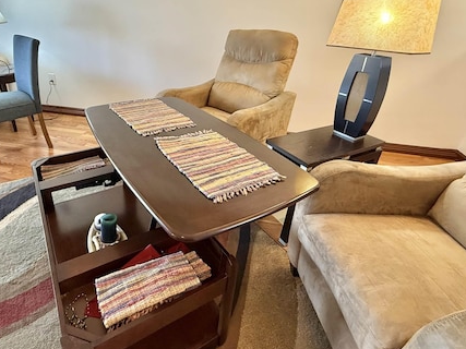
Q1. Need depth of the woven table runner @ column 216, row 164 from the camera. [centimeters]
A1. About 112.6 centimeters from the camera.

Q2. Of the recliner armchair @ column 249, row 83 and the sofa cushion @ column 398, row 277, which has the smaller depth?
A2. The sofa cushion, I think.

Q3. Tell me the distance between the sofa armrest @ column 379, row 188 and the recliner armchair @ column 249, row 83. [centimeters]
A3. It's about 105.8 centimeters.

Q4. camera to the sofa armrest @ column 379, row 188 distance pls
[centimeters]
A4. Approximately 114.4 centimeters.

